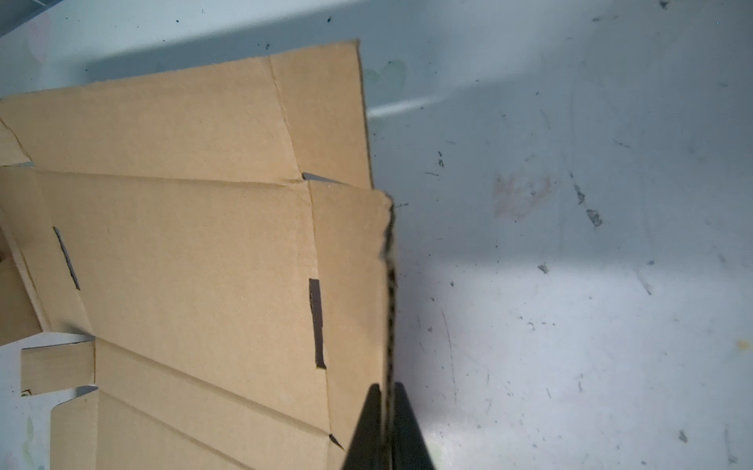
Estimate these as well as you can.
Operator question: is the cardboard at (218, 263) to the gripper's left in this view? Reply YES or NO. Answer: YES
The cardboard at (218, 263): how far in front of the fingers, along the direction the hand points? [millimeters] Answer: 75 millimeters
